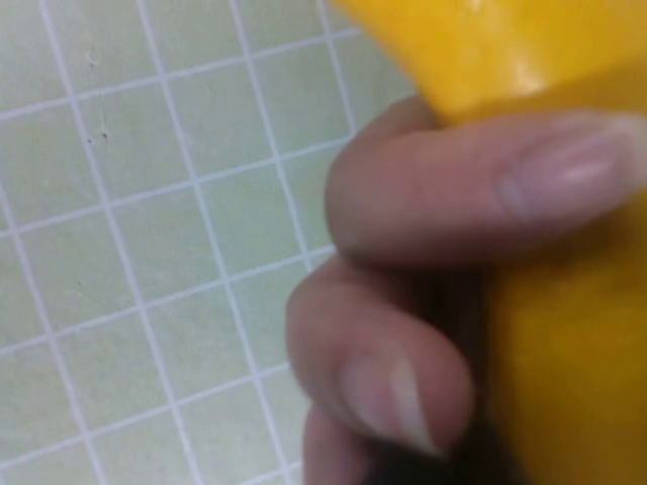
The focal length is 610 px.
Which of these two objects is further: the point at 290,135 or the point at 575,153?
the point at 290,135

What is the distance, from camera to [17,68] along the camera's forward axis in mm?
346

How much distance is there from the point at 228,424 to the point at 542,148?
0.325 m

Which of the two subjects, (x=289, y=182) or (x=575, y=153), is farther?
(x=289, y=182)

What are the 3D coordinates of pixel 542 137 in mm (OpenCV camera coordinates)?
(25, -14, 71)

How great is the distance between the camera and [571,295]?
8.3cm

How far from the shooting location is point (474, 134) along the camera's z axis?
0.254 feet

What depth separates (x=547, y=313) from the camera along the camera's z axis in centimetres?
8.5

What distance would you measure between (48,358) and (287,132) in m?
0.194

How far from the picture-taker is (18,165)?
1.131 feet

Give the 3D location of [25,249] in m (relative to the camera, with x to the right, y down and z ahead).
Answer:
(-0.163, -0.004, 0.341)

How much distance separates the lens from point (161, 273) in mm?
359

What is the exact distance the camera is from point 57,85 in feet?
1.158

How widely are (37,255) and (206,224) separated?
0.308 ft

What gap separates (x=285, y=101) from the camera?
1.287 feet

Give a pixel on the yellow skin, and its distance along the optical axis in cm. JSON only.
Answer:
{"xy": [566, 334], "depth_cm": 8.3}

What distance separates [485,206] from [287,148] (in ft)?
1.071
